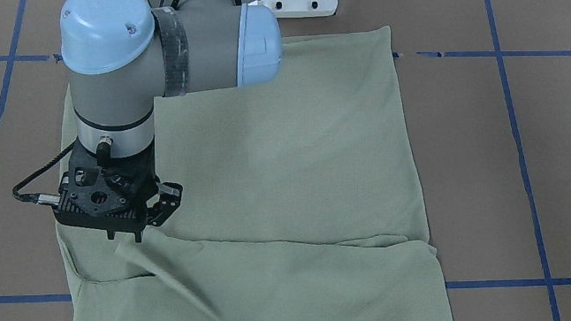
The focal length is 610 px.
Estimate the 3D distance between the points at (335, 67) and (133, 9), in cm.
52.7
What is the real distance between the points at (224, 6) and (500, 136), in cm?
55.3
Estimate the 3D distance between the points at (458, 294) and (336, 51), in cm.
43.8
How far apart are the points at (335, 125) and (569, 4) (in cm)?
49.5
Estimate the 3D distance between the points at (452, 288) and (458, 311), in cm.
3.2
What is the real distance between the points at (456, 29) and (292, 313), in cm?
57.2
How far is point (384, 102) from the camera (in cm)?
96.4
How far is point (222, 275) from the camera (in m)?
0.827
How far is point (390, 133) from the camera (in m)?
0.944
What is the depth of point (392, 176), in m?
0.898
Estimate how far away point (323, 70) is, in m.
0.988
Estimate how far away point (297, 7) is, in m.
1.031
